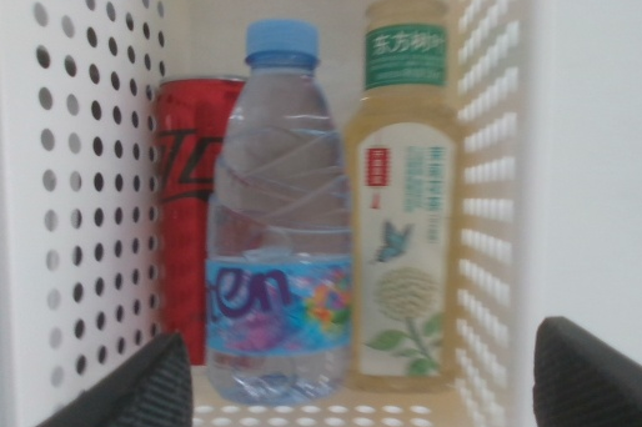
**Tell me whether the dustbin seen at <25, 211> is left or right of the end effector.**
Going by the photo, left.

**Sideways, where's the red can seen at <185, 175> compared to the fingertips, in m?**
For the red can seen at <185, 175>: 0.083 m left.

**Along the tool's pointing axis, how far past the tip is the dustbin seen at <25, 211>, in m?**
0.091 m ahead.

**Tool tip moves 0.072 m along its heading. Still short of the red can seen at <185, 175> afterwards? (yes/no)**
yes

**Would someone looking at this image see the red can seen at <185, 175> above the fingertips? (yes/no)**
Yes.

